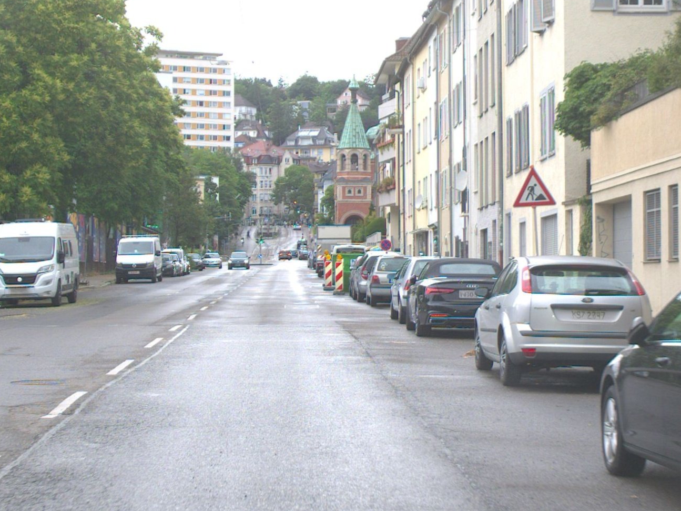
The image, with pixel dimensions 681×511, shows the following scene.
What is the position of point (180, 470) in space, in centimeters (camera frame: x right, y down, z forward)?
(-109, 145, 1225)

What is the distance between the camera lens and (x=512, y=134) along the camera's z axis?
5864 centimetres

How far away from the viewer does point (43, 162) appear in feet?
185

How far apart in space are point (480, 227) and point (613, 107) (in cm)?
3282

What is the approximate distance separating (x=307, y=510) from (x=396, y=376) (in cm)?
1116

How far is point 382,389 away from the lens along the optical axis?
1939 centimetres

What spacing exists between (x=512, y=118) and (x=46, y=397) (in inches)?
1668

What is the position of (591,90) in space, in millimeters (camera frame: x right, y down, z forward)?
(5881, -3833, 42267)

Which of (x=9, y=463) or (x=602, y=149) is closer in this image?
(x=9, y=463)

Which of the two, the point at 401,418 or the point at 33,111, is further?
the point at 33,111

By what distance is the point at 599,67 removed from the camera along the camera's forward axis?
4295 cm

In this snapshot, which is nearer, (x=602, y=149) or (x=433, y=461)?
(x=433, y=461)

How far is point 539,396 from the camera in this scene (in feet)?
64.2

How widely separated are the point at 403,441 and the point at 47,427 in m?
3.07

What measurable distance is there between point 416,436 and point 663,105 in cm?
2184

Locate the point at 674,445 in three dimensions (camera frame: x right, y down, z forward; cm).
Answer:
(196, 111, 1061)

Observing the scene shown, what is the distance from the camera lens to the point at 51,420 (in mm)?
15547

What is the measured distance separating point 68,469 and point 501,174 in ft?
166

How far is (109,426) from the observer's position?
15254 millimetres

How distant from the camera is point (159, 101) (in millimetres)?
61590

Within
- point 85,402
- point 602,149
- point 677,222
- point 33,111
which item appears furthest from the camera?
point 33,111

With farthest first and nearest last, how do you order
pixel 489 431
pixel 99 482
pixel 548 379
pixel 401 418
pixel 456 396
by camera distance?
1. pixel 548 379
2. pixel 456 396
3. pixel 401 418
4. pixel 489 431
5. pixel 99 482

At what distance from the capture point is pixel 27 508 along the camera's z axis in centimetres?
1053
